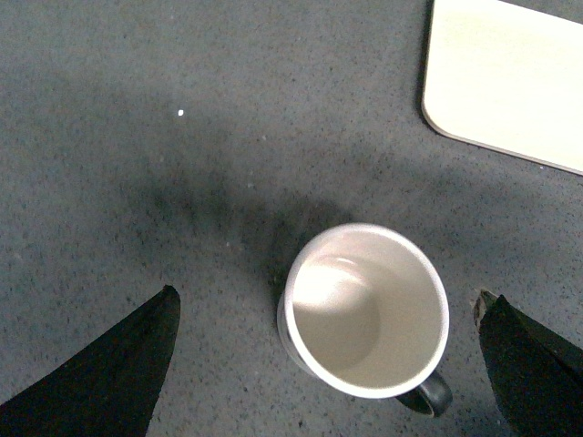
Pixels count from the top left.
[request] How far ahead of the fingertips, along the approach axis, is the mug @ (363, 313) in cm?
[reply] 12.5 cm
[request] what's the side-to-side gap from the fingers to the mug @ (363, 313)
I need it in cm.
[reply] 4.5 cm to the right
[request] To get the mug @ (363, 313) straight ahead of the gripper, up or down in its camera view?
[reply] down
